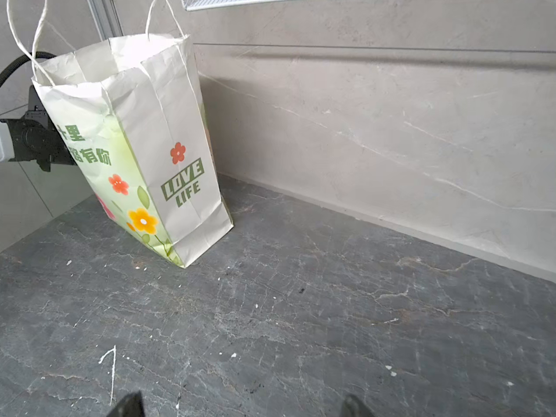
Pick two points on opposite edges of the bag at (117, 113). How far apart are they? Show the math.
True size ~ 19.1 cm
Opposite edges: (62, 136), (198, 80)
Size in pixels = sqrt((198 - 62)**2 + (136 - 80)**2) = 147 px
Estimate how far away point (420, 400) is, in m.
0.29
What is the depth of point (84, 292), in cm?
44.3
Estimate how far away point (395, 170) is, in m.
0.44
